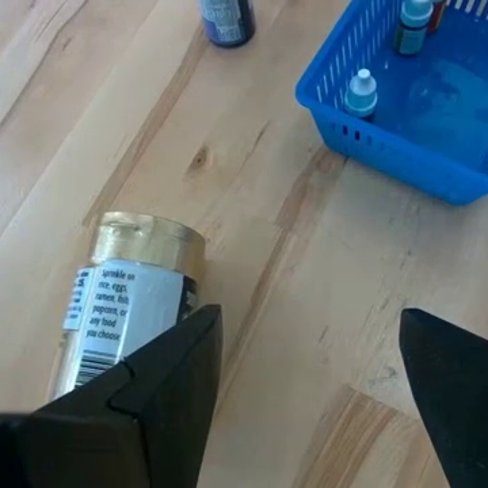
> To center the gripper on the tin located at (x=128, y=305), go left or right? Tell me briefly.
Should be left.
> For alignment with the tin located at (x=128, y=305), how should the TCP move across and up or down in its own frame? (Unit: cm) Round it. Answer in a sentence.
Move 7 centimeters to the left and 3 centimeters down.
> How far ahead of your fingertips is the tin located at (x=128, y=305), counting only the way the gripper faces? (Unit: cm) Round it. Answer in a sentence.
It's 7 centimeters.
